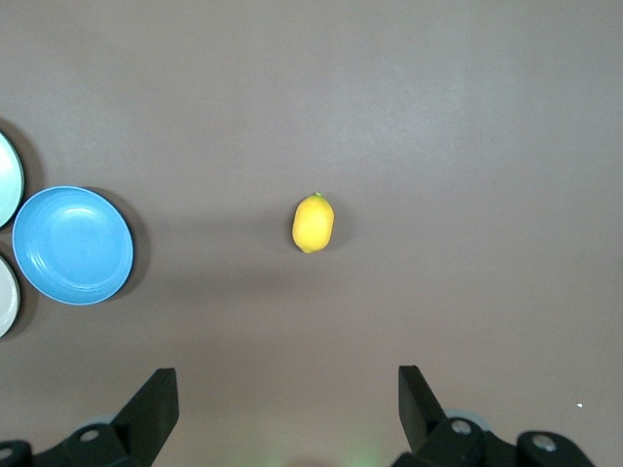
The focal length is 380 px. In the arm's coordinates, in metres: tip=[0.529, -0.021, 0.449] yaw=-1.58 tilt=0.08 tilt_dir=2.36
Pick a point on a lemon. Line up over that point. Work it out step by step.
Lemon: at (312, 228)
Where the gripper would land: (319, 229)
Gap right in the image ~ -0.010 m
Gap up in the image ~ 0.002 m
Image right, in the arm's axes = (cos(yaw), sin(yaw)) = (cos(-1.58), sin(-1.58)) = (-0.009, -1.000)
Image up, in the arm's axes = (-sin(yaw), cos(yaw)) = (1.000, -0.009)
Move = gap right * image right + gap up * image up = -0.010 * (-0.009, -1.000) + 0.002 * (1.000, -0.009) = (0.002, 0.010) m
New position = tip + move = (0.529, -0.021) + (0.002, 0.010) = (0.531, -0.011) m
Length of the move = sqrt(0.002**2 + 0.010**2) = 0.010 m
Lined up already (within 0.02 m)? 0.010 < 0.02, so yes
